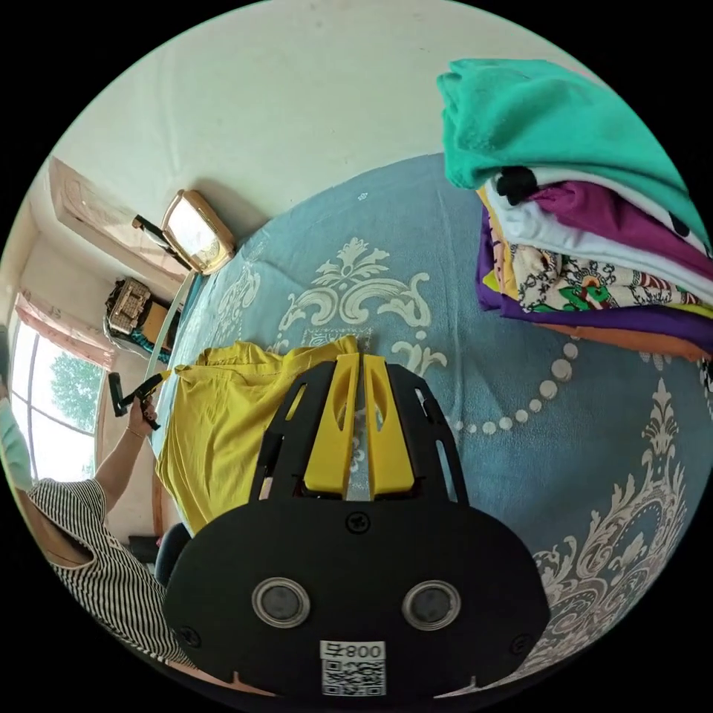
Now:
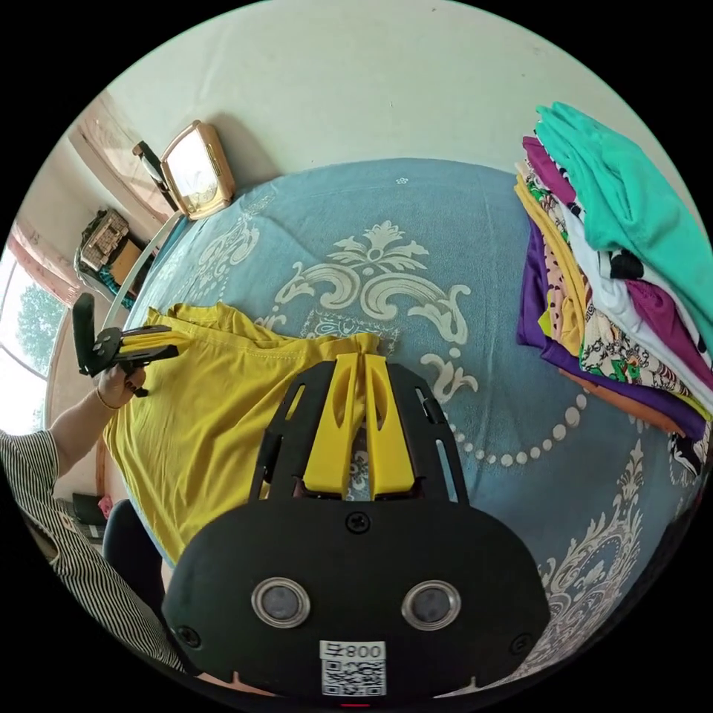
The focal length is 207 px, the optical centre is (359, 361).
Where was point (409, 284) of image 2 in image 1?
[376, 286]
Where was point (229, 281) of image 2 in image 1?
[244, 322]
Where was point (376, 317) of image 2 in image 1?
[353, 322]
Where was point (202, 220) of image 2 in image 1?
[214, 274]
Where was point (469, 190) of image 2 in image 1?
[421, 183]
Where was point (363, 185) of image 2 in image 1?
[333, 210]
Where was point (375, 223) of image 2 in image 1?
[345, 242]
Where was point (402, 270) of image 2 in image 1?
[369, 277]
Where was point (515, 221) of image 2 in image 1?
[468, 195]
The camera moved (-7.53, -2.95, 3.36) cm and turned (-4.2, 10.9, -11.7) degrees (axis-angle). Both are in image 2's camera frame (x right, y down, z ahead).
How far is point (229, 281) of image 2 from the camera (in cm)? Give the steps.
Match in image 1: (244, 322)
Lens distortion: too large to triangulate
Estimated depth ≈ 39.1 cm
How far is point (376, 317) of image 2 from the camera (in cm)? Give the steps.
Match in image 1: (353, 322)
Lens distortion: small
With the camera's turn undone = (353, 322) rotated by (4.2, -10.9, 11.7) degrees = (323, 301)
Shift in x = 323 - 376 = -53 px
Pixels from centre = 323 - 359 = -36 px
Depth = (focal length · move right - pixels from centre · move ahead) / shift = (207 · (-7.53) - (-36) · 3.36) / (-53) = (-1558.71 - (-120.96)) / (-53) = -1437.75 / (-53) = 27.1 cm
